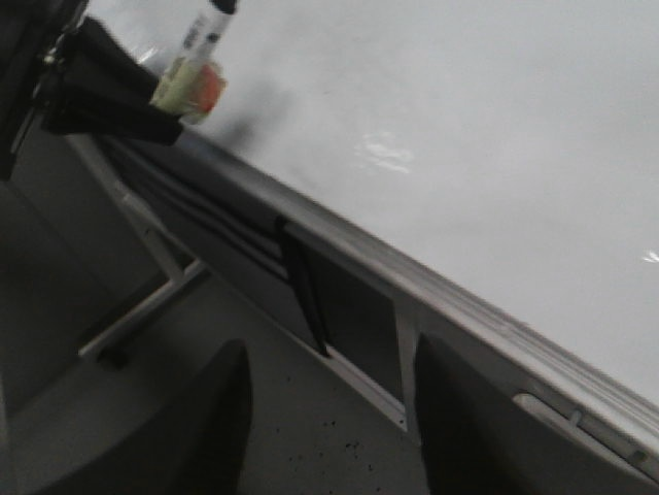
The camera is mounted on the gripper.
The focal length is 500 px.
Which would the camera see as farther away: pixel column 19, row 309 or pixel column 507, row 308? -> Pixel column 19, row 309 is the more distant one.
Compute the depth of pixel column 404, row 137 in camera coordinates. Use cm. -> It's roughly 28.6 cm from the lens.
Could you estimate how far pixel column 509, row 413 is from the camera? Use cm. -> The depth is 7.9 cm.
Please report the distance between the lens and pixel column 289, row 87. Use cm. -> It's about 33.4 cm away.
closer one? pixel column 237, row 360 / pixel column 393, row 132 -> Pixel column 237, row 360 is nearer the lens.
